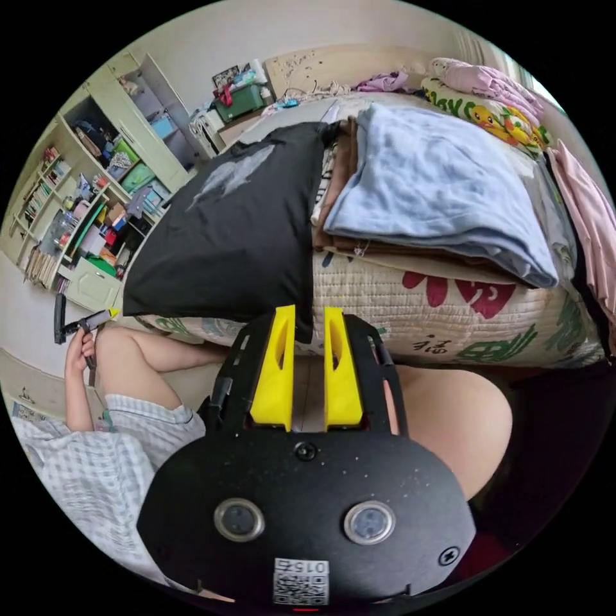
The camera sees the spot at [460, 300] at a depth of 21.0 cm.
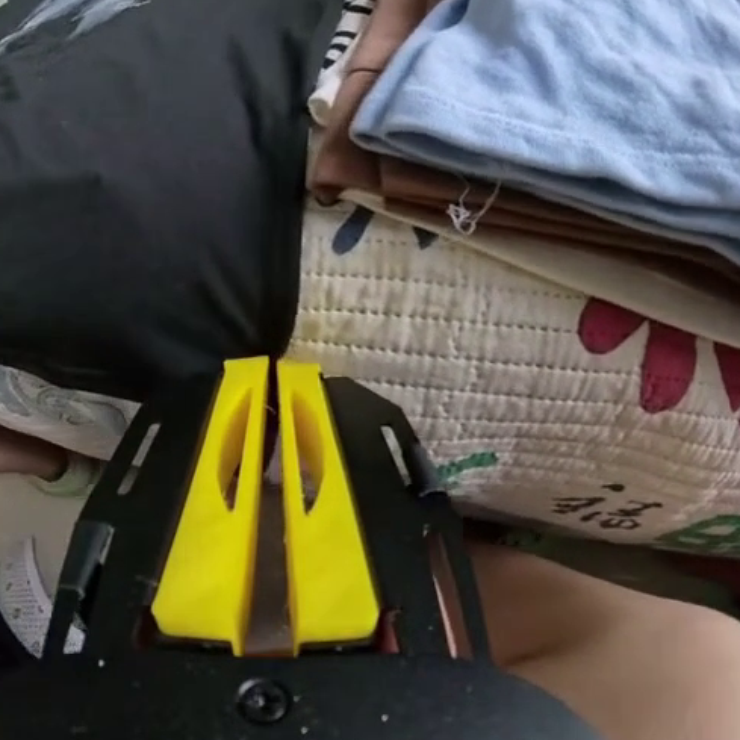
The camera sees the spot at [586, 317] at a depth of 19.0 cm.
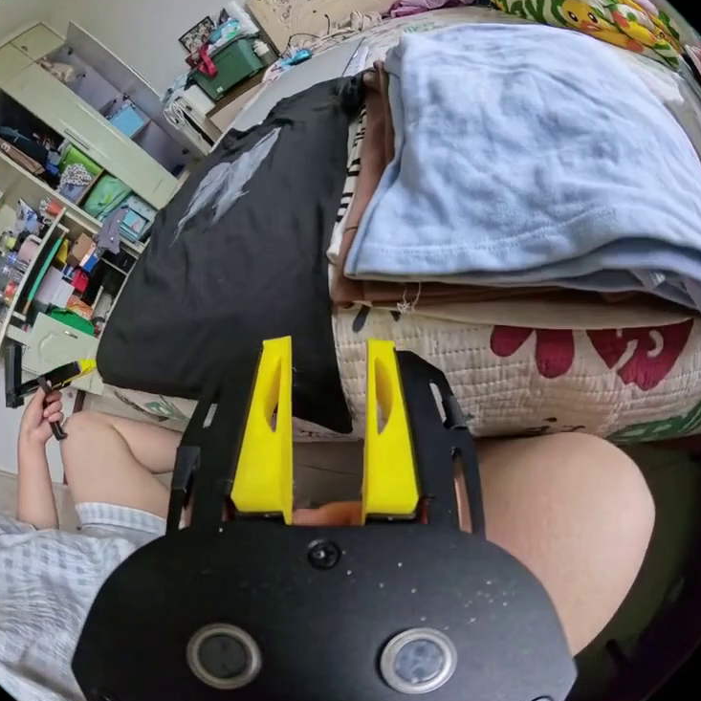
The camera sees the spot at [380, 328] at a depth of 24.7 cm.
